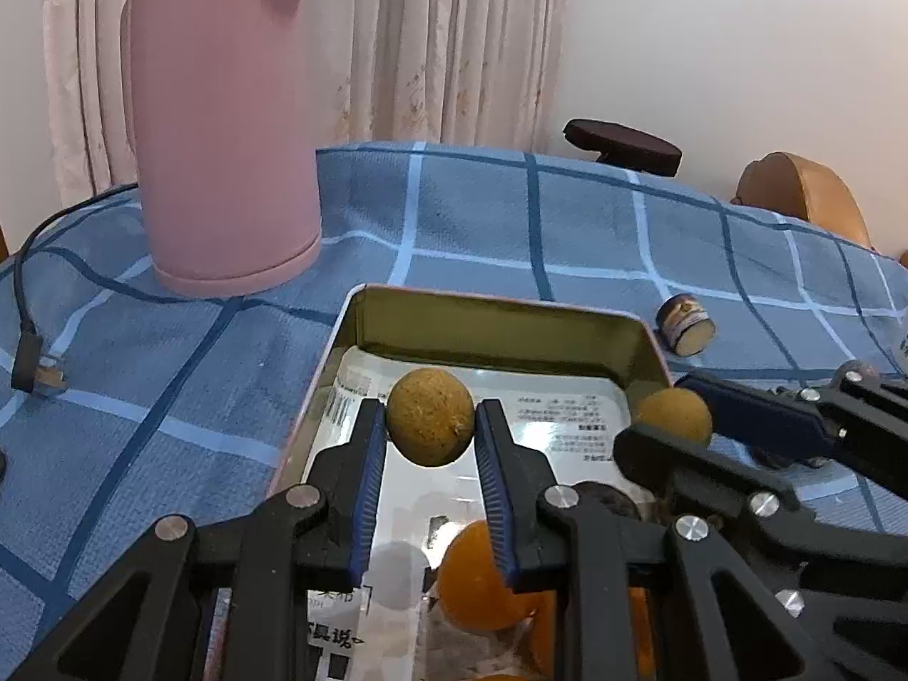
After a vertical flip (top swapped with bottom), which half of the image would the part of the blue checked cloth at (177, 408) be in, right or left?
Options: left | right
left
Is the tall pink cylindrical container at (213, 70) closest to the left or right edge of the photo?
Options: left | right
left
